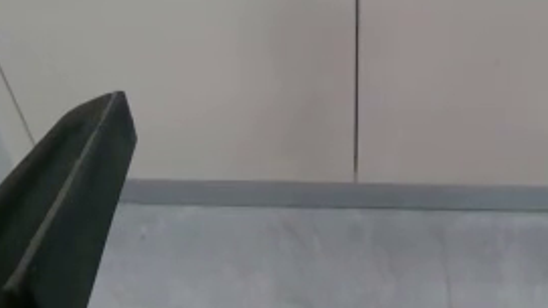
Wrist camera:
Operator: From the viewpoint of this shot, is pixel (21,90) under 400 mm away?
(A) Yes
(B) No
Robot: (B) No
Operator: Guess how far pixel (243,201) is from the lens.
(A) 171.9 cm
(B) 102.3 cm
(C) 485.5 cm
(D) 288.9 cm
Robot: (B) 102.3 cm
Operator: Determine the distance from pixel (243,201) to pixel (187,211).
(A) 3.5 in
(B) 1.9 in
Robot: (A) 3.5 in
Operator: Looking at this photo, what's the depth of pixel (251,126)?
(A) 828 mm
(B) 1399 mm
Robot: (A) 828 mm
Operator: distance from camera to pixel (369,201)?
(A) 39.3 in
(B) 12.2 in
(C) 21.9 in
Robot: (A) 39.3 in
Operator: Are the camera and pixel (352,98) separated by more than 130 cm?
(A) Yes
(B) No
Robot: (B) No
